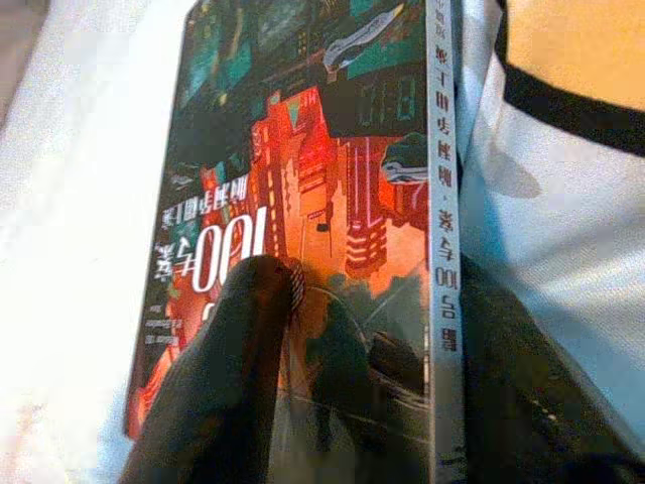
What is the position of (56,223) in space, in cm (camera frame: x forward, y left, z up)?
(33.0, 21.5, 1.4)

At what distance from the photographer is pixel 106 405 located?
0.626ft

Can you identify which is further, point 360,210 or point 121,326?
point 121,326

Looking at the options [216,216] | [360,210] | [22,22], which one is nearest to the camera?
[360,210]

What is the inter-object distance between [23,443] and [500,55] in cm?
32.0

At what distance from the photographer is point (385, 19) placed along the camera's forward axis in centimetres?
10.3

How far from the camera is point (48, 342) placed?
26.0 centimetres

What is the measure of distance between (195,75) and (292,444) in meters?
0.164

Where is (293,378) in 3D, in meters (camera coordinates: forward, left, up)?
(0.101, 0.007, -0.034)

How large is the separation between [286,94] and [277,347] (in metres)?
0.081

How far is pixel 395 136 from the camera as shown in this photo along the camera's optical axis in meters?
0.092

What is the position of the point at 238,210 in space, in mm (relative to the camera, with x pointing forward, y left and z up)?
(139, 29, 10)

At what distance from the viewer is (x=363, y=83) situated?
10.4cm

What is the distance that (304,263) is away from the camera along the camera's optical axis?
0.108m

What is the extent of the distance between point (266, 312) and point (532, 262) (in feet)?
0.187

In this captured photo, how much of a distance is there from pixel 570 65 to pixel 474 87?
1.03 inches

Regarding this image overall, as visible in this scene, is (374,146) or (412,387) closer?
(412,387)

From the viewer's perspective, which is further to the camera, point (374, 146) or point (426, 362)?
point (374, 146)

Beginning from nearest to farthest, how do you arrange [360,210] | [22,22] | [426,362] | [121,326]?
1. [426,362]
2. [360,210]
3. [121,326]
4. [22,22]

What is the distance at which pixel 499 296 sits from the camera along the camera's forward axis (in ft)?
0.252

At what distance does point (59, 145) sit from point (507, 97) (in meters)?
0.452

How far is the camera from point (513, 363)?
6.4 cm

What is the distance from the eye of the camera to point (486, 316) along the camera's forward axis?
0.240 feet
